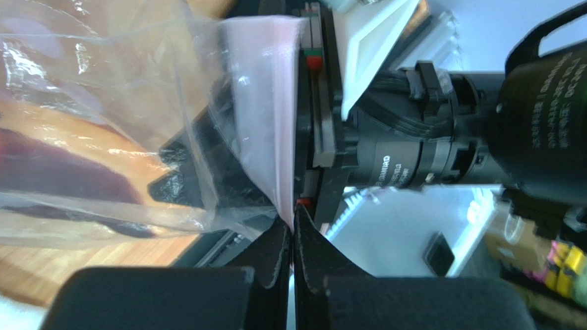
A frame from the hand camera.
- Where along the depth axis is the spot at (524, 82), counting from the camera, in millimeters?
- The camera is 124 millimeters from the spot at (524, 82).
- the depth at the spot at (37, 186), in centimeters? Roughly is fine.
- About 24 centimeters from the camera.
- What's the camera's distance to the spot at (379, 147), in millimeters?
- It's about 142 millimeters away.
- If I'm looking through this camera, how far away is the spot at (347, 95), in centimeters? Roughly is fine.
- The depth is 12 centimeters.
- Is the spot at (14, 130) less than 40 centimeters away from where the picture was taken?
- Yes
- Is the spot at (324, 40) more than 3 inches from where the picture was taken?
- Yes
